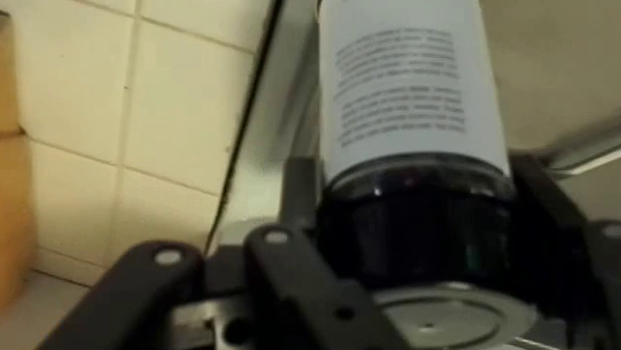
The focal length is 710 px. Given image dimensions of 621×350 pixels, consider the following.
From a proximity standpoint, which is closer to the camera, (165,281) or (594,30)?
(165,281)

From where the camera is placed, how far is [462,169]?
14.0cm

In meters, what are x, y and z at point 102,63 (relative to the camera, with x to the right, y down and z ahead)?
(-0.105, -0.056, 0.348)

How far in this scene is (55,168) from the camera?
417 millimetres

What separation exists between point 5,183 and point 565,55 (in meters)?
0.291

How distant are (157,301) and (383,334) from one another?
0.034 m

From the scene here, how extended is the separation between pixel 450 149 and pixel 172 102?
0.242 m

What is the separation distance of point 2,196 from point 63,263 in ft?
0.398

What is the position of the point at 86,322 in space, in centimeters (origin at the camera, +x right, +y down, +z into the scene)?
(-3.2, 2.1, 10.2)

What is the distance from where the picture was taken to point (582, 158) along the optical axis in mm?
317

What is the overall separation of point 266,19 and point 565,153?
14.7 centimetres

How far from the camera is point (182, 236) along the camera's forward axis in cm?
44.4

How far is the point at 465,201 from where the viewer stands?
137mm

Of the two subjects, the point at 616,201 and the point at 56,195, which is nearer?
the point at 616,201

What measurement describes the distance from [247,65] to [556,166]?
0.490 ft

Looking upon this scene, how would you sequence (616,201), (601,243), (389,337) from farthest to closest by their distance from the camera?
(616,201) > (601,243) > (389,337)

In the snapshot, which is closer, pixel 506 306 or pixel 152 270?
pixel 152 270

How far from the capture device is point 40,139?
0.400 metres

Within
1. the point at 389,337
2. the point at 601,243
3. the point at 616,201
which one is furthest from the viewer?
the point at 616,201

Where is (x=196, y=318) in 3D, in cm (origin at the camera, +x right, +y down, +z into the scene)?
(-1.8, 2.3, 11.4)

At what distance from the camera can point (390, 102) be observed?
148 millimetres

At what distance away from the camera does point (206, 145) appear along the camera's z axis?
379mm

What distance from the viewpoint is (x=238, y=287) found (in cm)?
12.0
